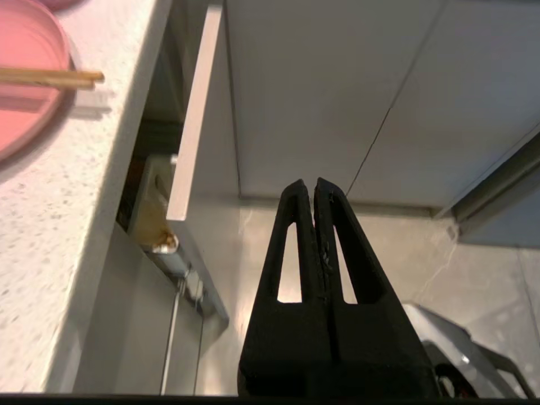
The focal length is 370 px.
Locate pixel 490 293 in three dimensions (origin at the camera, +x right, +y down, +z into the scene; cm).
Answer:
(64.9, 26.9, 107.2)

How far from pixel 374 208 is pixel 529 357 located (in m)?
0.60

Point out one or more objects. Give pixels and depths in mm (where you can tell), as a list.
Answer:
- rack (153, 207)
- wooden chopsticks (10, 75): 297 mm

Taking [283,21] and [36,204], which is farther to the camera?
[283,21]

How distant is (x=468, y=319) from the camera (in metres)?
1.04

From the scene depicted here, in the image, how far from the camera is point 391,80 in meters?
0.69

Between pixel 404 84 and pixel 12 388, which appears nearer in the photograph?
pixel 12 388

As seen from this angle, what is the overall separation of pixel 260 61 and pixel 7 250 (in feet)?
1.61

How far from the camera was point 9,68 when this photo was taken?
298 mm

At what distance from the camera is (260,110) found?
739 millimetres

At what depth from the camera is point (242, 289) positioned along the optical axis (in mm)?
1070

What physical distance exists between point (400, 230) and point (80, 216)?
1.04 meters

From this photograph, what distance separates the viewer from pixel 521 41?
2.019 feet

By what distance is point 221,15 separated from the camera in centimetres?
53.0

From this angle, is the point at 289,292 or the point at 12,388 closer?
the point at 12,388

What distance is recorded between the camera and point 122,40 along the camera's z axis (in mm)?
373

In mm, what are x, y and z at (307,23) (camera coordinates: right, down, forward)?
(56, -276, 570)

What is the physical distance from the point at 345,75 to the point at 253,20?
198 mm
